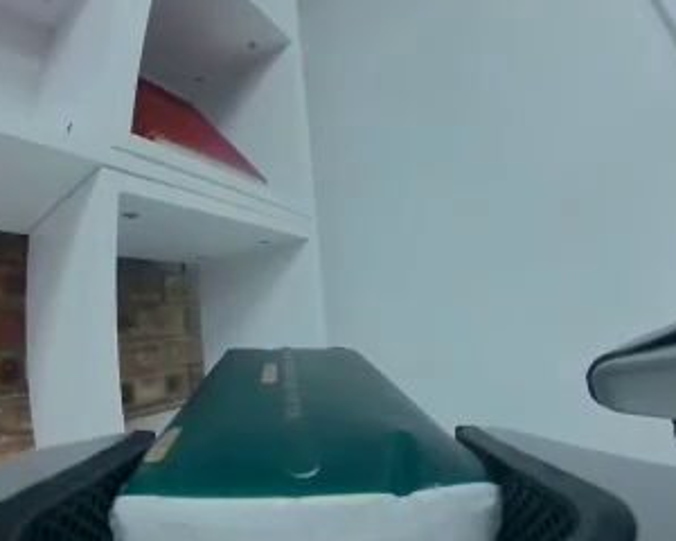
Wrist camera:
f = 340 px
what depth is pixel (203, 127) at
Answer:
45.3 centimeters
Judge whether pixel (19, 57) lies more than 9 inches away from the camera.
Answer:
Yes
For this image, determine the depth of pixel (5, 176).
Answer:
19.1 centimeters
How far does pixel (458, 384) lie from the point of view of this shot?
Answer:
67.5 centimeters
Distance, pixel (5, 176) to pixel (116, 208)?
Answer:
10.4 centimeters
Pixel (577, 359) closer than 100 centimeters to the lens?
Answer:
Yes
